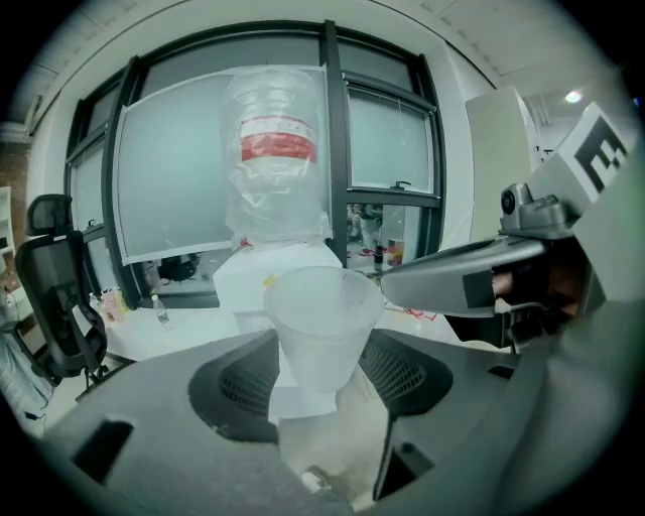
[request] Point (x=295, y=146) or point (x=409, y=301): which one is farther away from the camera?
[reply] point (x=295, y=146)
[request] Is point (x=233, y=310) nearer to the point the photo was taken from than point (x=369, y=267)? (yes/no)
[reply] Yes
[request] Of the two, point (x=214, y=133) and point (x=238, y=318), which is closest to the camera?
[reply] point (x=238, y=318)
